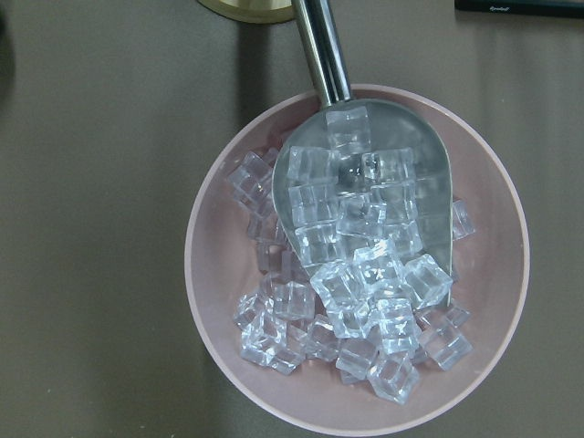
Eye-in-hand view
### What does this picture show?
A round container seen from above holds many clear cubes that look like ice, with a metal scoop resting among them on a brownish-grey surface.

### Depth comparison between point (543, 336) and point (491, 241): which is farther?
Point (543, 336)

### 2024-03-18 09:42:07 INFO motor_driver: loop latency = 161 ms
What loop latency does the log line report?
161 ms

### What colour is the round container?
The round container is pale pink.

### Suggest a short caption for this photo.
Scooping clear cubes

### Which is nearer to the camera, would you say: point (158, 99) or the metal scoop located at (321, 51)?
The metal scoop located at (321, 51)

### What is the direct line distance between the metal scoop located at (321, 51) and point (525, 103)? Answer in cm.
Around 22.9 centimeters

